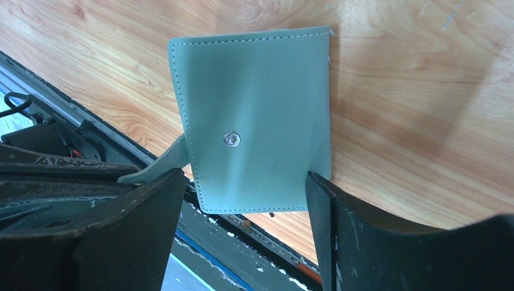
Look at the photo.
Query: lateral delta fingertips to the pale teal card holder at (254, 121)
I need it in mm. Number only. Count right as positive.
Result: 6
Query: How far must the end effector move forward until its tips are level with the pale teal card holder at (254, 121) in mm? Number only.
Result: 14
